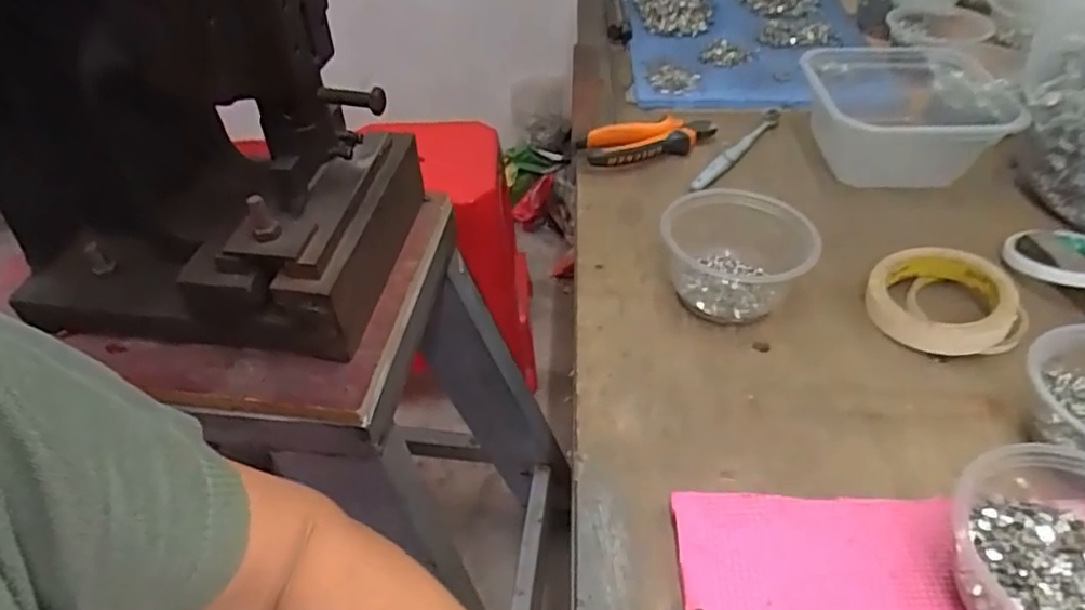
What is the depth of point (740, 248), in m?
0.509
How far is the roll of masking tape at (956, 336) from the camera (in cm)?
52.2
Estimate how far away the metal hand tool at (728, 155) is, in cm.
70.2
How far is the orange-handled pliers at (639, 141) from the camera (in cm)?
70.3
